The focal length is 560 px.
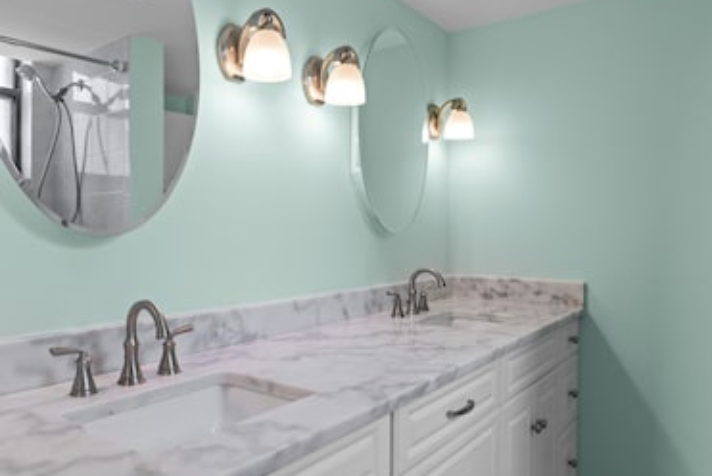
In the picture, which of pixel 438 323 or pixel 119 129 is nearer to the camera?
pixel 119 129

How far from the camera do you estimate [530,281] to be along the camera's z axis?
267 centimetres

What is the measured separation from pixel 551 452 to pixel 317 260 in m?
1.17

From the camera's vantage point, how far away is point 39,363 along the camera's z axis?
1122 mm

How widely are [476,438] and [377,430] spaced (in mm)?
567

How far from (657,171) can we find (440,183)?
0.92 m

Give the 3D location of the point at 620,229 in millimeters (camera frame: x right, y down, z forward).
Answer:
(1114, -38, 2475)

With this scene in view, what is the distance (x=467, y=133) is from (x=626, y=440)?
1.49 metres

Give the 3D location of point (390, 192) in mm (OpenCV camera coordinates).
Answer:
(137, -192, 2374)

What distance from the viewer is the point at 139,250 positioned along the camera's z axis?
1356 mm

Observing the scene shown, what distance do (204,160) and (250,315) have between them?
483mm

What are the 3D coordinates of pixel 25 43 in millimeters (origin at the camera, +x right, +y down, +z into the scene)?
(-704, -415, 1119)

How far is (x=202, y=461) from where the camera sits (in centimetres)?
81

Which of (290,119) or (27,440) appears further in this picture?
(290,119)

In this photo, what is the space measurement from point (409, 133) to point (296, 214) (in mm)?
873

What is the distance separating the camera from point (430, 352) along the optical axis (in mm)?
1583

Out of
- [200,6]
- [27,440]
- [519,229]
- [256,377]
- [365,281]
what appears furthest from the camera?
[519,229]

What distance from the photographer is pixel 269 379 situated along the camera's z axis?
1.26m

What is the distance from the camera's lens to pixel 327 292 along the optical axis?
2.02 meters

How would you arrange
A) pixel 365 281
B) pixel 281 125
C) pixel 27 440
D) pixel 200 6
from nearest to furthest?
pixel 27 440 < pixel 200 6 < pixel 281 125 < pixel 365 281

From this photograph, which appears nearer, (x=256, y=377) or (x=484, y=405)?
(x=256, y=377)

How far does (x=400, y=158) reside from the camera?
2436 mm

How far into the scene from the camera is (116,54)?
4.28 feet
